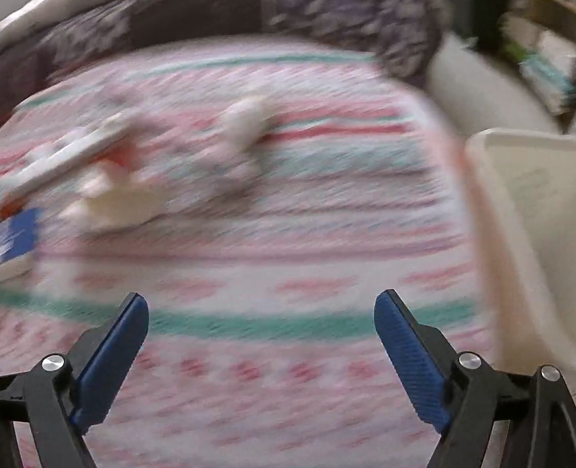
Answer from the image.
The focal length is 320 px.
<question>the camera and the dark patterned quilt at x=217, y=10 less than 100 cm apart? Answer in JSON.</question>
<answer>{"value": true}</answer>
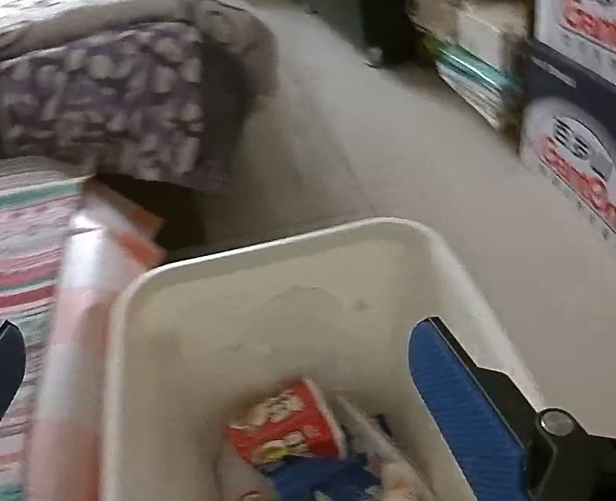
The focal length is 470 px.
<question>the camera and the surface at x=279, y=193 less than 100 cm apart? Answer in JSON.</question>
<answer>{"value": true}</answer>
